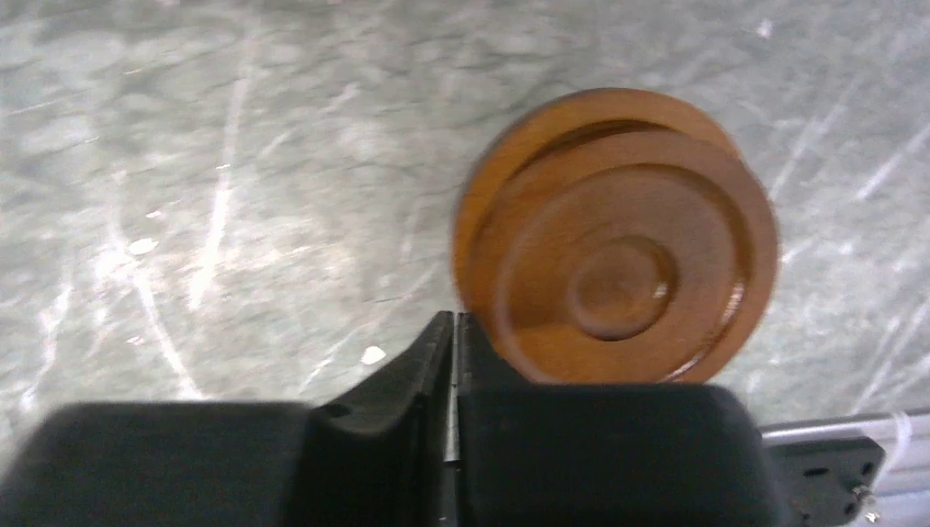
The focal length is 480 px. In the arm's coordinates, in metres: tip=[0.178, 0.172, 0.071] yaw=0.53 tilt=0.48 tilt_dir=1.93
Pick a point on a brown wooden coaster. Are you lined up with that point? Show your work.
Brown wooden coaster: pixel (617, 240)
Going straight down, the gripper lands at: (448, 245)
Error right in the picture: about 0.052 m
Error up in the picture: about 0.022 m
Picture right, in the arm's axes = (cos(yaw), sin(yaw)) = (cos(0.53), sin(0.53)) = (0.863, 0.506)
Picture up, in the arm's axes = (-sin(yaw), cos(yaw)) = (-0.506, 0.863)
Move = error right * picture right + error up * picture up = 0.052 * (0.863, 0.506) + 0.022 * (-0.506, 0.863) = (0.034, 0.045) m
Goal = tip + move = (0.178, 0.172) + (0.034, 0.045) = (0.212, 0.217) m
Length of the move = sqrt(0.034^2 + 0.045^2) = 0.056 m
Lined up (within 0.02 m)? 0.056 >= 0.02, so no
